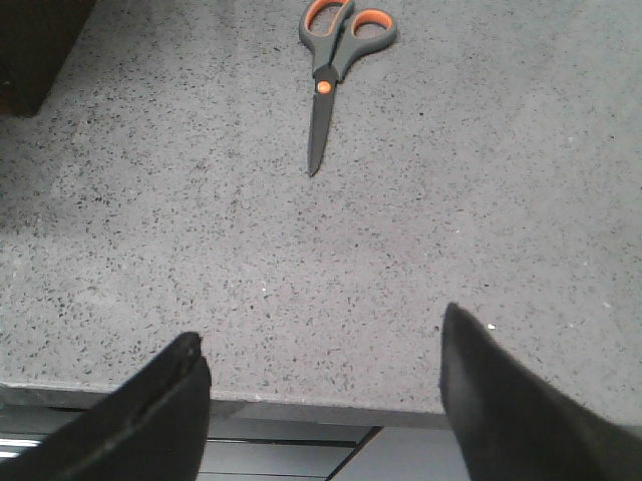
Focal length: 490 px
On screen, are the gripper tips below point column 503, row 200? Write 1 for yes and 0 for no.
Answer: 1
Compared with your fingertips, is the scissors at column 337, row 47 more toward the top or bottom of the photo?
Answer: top
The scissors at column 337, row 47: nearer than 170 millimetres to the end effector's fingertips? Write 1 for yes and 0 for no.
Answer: 0
